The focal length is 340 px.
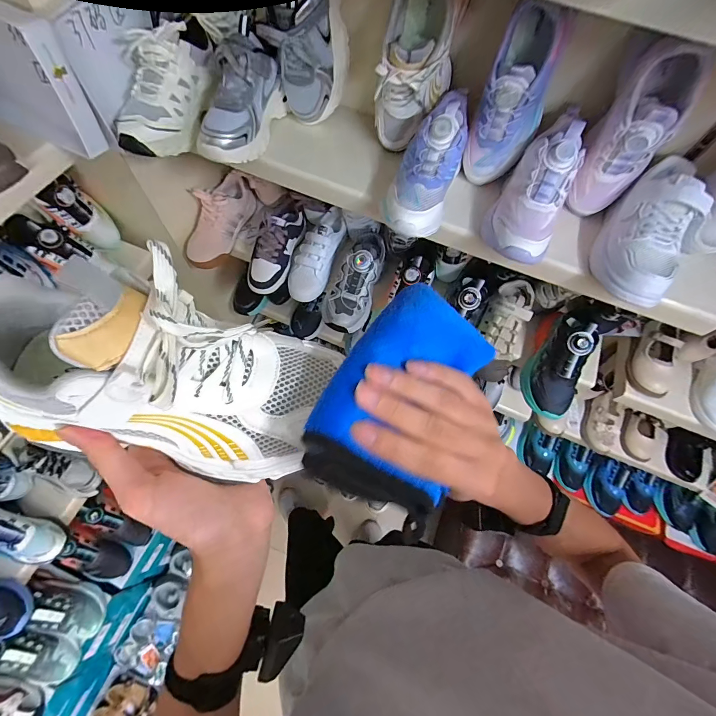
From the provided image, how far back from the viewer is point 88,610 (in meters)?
0.932

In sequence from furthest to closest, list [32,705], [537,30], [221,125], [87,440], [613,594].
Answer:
[32,705], [221,125], [537,30], [613,594], [87,440]

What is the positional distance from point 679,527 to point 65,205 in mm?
1817

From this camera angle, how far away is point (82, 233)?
27.71 inches

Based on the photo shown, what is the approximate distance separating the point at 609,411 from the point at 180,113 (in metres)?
1.202

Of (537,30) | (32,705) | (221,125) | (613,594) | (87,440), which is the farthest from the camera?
(32,705)

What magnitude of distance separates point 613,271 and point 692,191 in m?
0.132

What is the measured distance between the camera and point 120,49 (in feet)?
1.688

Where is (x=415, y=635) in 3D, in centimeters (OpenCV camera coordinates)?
(5.5, 27.1, 33.4)

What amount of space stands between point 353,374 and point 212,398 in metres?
0.087

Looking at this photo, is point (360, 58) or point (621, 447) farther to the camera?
point (621, 447)

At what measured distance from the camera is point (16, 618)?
2.469ft

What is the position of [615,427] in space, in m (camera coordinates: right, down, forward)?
(0.718, 0.194, 0.955)

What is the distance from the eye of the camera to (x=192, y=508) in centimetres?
21.2

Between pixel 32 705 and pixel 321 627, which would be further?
pixel 32 705

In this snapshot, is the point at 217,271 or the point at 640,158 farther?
the point at 217,271

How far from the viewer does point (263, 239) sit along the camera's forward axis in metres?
0.757

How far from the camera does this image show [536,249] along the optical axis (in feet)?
1.548

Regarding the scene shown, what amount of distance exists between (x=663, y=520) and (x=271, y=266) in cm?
140.6

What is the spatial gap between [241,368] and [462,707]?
28.4 centimetres

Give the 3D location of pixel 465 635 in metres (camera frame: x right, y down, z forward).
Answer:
(0.099, 0.256, 0.316)

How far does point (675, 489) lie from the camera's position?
105.2 centimetres

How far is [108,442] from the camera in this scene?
213 millimetres
